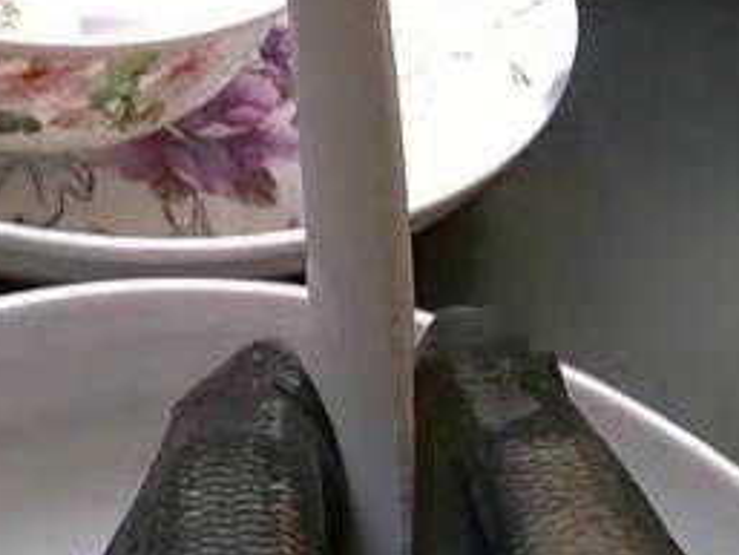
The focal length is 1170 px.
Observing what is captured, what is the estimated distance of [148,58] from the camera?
0.645ft

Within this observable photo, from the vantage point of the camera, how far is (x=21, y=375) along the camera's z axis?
0.558ft

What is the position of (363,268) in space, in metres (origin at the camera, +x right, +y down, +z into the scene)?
(-0.001, -0.001, 0.083)

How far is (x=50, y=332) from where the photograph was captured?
17.2 centimetres

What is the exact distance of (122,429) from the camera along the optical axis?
0.578ft

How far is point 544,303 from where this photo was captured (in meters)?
0.252

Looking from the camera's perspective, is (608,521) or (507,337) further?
(507,337)

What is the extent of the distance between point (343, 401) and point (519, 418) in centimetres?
1.3

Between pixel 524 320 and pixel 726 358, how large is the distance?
4.7 centimetres

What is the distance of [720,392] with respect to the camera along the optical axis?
0.823 ft

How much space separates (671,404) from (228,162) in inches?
4.06

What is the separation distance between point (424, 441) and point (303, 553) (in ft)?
0.057

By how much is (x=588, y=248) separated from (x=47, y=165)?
0.124 m

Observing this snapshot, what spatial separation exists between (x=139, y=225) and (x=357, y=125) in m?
0.138

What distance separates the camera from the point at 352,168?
3.28 inches

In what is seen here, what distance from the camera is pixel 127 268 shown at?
0.612 feet

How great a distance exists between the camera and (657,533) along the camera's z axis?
68mm

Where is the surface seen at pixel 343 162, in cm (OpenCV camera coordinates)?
(-0.2, -0.8, 8.3)

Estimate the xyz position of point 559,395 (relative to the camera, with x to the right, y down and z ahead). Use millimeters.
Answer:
(13, 8, 81)
